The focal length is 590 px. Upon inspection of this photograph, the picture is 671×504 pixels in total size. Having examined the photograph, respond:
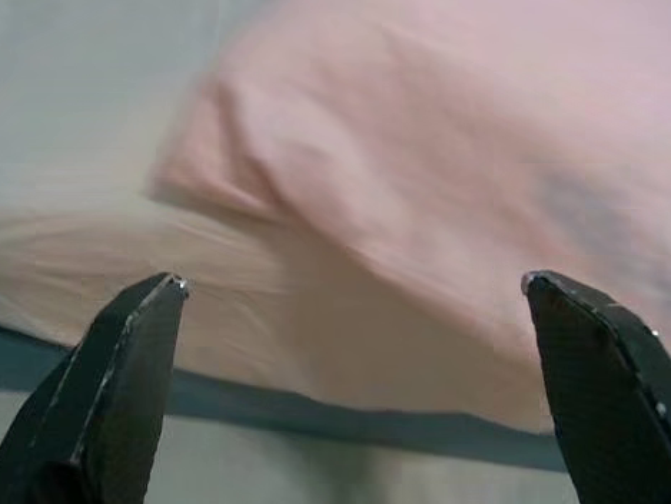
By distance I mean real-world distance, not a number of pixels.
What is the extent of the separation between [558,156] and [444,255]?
82 millimetres

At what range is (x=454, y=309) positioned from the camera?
13.42 inches

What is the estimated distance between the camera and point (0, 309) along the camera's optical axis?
0.484 m

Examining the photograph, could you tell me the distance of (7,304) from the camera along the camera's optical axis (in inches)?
18.72

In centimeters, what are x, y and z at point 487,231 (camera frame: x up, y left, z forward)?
(1.2, -8.5, 33.4)

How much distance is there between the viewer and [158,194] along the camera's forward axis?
0.420 meters

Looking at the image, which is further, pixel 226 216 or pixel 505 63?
pixel 226 216

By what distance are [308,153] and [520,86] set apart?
127 mm

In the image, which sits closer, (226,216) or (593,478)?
(593,478)

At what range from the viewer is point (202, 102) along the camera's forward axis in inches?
14.32

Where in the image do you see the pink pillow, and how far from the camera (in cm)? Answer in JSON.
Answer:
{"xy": [498, 131], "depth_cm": 32.6}

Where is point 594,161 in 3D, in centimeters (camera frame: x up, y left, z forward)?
(4.8, -13.7, 31.1)

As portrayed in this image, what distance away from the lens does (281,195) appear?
363 mm

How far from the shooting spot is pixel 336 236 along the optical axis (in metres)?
0.361

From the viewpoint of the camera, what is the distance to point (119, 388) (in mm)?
76

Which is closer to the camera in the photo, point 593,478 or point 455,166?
point 593,478

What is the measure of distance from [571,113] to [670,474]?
0.282 meters
